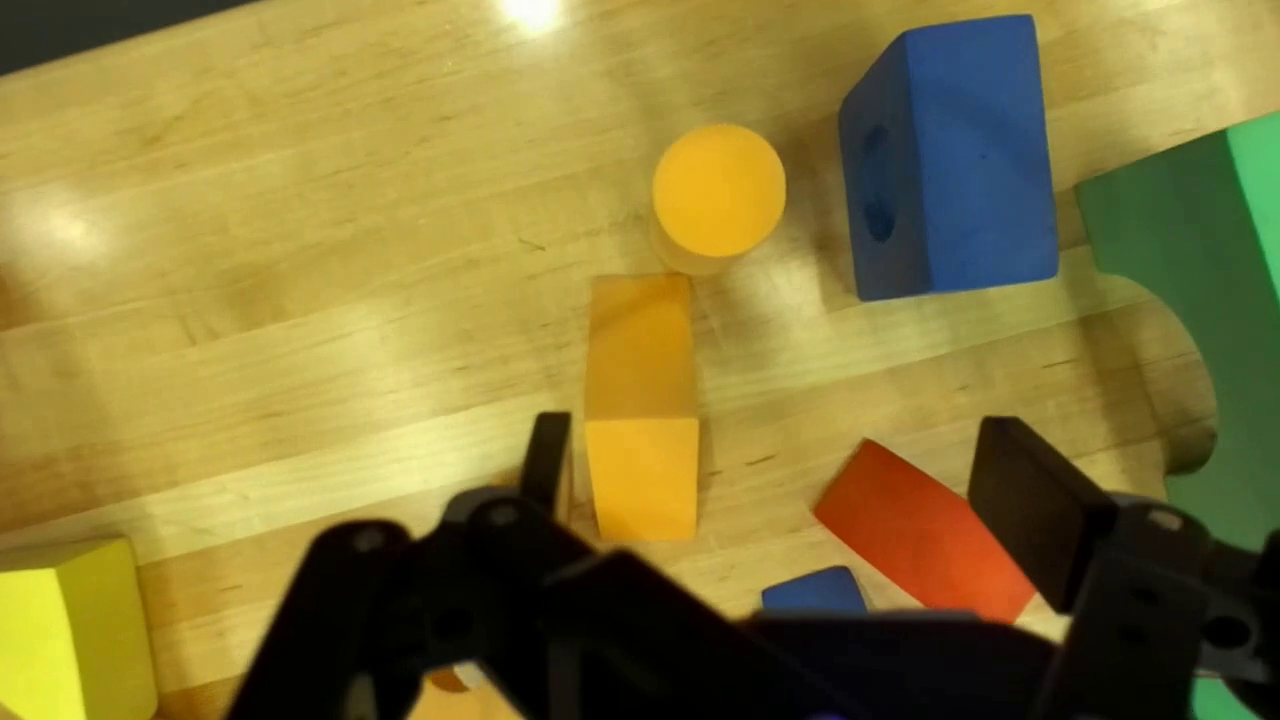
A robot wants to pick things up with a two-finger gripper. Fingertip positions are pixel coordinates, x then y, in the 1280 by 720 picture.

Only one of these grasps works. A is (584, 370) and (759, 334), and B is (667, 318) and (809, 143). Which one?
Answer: B

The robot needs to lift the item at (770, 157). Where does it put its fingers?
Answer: [[624, 182], [801, 238]]

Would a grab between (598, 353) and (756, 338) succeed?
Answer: No

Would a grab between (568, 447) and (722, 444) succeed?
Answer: Yes

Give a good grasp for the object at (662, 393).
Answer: [[564, 413], [722, 408]]

